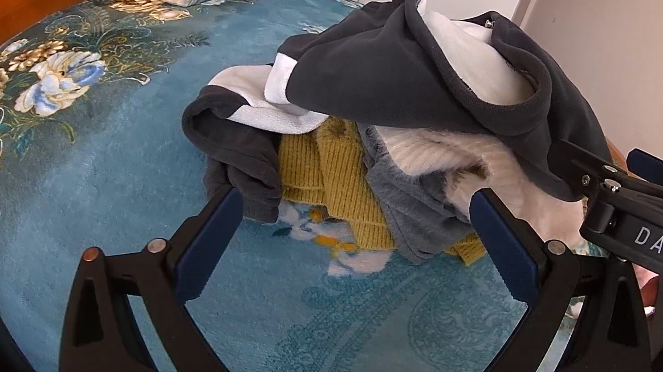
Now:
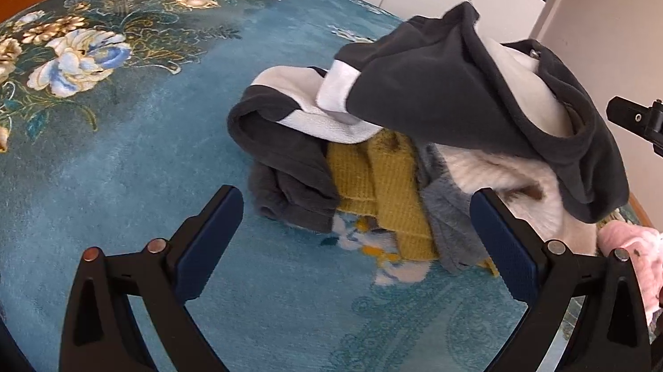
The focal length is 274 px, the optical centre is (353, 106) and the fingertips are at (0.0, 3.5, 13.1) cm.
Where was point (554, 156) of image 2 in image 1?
[500, 127]
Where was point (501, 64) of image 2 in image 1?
[444, 37]
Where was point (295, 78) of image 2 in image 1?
[250, 76]
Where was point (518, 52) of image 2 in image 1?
[472, 24]
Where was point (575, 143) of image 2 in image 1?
[522, 111]
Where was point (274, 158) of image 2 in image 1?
[224, 153]
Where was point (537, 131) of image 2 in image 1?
[477, 101]
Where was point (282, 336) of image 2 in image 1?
[230, 324]
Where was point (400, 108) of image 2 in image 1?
[336, 93]
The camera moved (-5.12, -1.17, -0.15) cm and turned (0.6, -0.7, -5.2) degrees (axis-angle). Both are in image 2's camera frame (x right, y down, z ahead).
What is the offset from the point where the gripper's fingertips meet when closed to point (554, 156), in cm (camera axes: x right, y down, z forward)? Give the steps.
Match in image 1: (500, 127)
Lens distortion: too large to triangulate
Depth ≈ 15.8 cm
Right of the camera ≈ 14.6 cm
Down from the camera ≈ 3.6 cm
Offset = (right, down, depth) - fingertips = (14.6, 3.6, 15.8) - (0.0, 3.5, 13.1) = (14.6, 0.1, 2.7) cm
Between the fingers? no
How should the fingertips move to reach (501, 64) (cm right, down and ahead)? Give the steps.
Match in image 1: (444, 37)
Lens distortion: too large to triangulate
Depth ≈ 22.7 cm
Right of the camera ≈ 13.8 cm
Down from the camera ≈ -3.9 cm
Offset = (right, down, depth) - fingertips = (13.8, -3.9, 22.7) - (0.0, 3.5, 13.1) = (13.8, -7.4, 9.6) cm
Between the fingers? no
